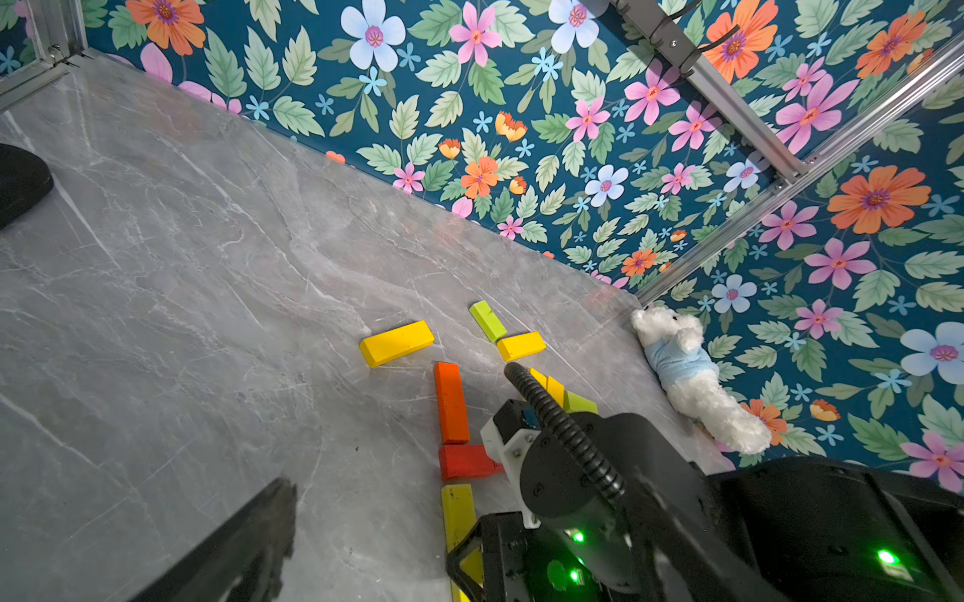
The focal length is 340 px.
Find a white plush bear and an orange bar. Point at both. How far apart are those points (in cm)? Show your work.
White plush bear: pixel (671, 333), depth: about 70.2 cm
Orange bar: pixel (453, 419), depth: about 37.8 cm
Gap across the image: about 44.7 cm
Depth gap = 70.2 - 37.8 = 32.4 cm
Straight-line distance = sqrt(gap across the image^2 + depth gap^2) = sqrt(44.7^2 + 32.4^2) = 55.2 cm
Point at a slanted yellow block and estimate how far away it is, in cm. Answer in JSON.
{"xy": [457, 494], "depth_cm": 32.9}
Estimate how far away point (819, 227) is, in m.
0.667
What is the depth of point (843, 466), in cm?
14.6
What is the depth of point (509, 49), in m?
0.515
